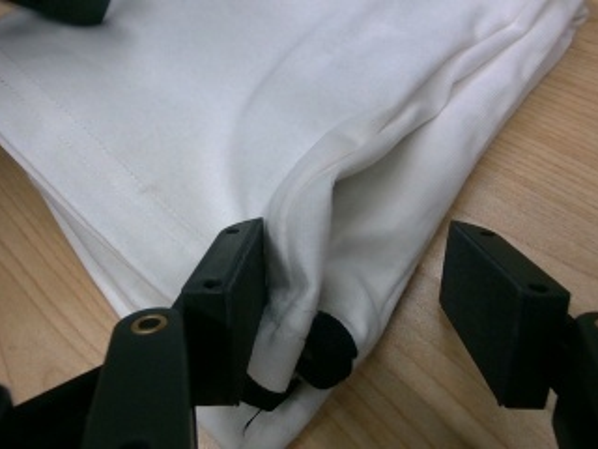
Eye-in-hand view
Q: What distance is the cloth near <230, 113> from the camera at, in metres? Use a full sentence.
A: Relative to the camera, the cloth near <230, 113> sits at a depth of 0.119 m.
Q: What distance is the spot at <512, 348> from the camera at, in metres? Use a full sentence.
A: Relative to the camera, the spot at <512, 348> sits at a depth of 0.067 m.
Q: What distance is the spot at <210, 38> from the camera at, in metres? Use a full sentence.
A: Relative to the camera, the spot at <210, 38> sits at a depth of 0.136 m.
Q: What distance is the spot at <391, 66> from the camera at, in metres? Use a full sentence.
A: Relative to the camera, the spot at <391, 66> sits at a depth of 0.106 m.
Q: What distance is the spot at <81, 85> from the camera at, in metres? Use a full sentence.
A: Relative to the camera, the spot at <81, 85> sits at a depth of 0.132 m.
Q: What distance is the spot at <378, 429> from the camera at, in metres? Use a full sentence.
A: Relative to the camera, the spot at <378, 429> sits at a depth of 0.098 m.
